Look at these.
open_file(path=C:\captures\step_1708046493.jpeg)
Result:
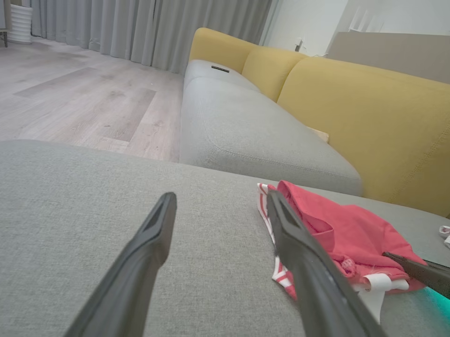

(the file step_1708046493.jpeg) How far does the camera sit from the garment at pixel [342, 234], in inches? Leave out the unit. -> 10.2
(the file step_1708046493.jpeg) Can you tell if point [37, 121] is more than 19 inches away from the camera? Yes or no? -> Yes.
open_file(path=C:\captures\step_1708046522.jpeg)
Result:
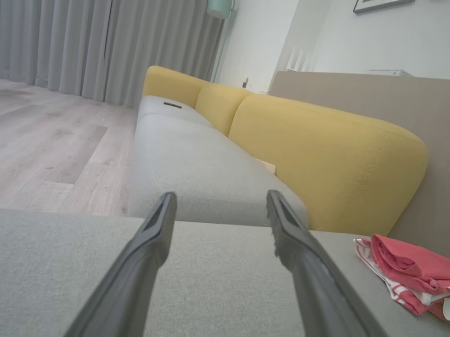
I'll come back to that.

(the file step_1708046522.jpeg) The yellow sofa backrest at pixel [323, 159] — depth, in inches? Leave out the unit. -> 33.2
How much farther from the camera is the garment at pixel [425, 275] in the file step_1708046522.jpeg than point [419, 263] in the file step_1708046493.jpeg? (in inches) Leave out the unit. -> 3.7
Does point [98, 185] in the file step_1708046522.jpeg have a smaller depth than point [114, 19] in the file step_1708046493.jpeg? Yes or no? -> Yes.
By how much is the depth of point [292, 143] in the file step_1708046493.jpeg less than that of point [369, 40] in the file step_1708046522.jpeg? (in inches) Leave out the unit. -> 27.6
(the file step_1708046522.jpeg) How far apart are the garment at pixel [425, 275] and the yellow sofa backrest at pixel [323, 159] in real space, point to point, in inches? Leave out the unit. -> 20.9
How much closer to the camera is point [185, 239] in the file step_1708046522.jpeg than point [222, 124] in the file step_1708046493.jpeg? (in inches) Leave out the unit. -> 14.2
